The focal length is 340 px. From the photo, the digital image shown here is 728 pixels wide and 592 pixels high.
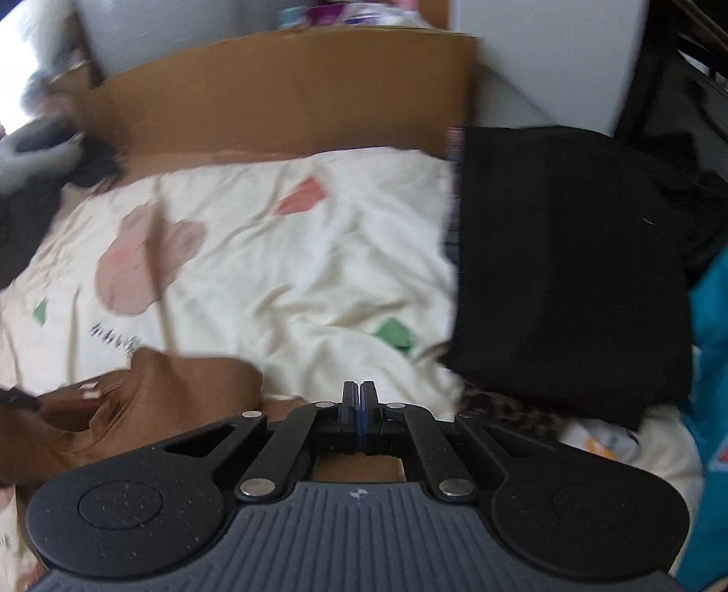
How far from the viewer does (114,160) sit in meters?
0.56

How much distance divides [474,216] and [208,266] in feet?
0.97

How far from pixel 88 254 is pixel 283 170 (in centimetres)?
34.7

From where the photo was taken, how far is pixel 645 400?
0.20 metres

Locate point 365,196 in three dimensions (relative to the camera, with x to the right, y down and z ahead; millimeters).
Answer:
(5, -138, 396)

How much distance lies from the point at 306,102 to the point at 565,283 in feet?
1.35

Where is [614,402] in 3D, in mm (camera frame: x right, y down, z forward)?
(199, 73, 204)

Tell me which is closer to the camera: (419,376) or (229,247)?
(419,376)

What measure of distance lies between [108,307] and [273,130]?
36.8cm

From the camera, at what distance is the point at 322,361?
0.947ft

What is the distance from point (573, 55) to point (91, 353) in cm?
68.8

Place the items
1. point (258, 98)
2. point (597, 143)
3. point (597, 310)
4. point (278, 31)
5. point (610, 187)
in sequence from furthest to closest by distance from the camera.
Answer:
point (258, 98) > point (278, 31) > point (597, 143) > point (610, 187) > point (597, 310)

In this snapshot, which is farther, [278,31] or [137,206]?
[137,206]

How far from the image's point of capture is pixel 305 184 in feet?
1.41

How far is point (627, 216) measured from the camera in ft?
0.79

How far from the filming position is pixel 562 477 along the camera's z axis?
0.178ft

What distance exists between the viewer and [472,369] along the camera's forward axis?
25.4cm

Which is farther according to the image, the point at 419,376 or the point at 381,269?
the point at 381,269

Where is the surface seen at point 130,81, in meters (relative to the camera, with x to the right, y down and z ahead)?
(-0.466, -0.461, 0.441)

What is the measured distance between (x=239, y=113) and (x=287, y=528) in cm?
59.2

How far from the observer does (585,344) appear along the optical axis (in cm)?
21.5

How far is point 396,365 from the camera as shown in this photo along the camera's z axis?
0.28 metres

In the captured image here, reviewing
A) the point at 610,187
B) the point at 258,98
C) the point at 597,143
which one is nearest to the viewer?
the point at 610,187
